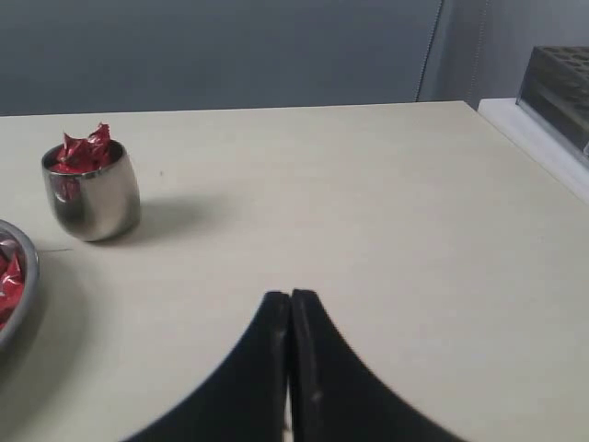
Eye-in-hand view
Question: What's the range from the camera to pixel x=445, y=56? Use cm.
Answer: 92.3

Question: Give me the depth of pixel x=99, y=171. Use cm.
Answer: 37.2

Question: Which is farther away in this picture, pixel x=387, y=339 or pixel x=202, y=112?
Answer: pixel x=202, y=112

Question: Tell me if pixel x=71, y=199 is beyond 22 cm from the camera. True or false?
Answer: true

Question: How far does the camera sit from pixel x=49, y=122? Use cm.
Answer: 61.1

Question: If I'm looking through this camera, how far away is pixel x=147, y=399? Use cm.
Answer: 29.2

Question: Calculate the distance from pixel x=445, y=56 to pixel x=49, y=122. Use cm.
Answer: 73.1

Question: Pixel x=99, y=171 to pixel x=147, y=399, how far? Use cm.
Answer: 18.3

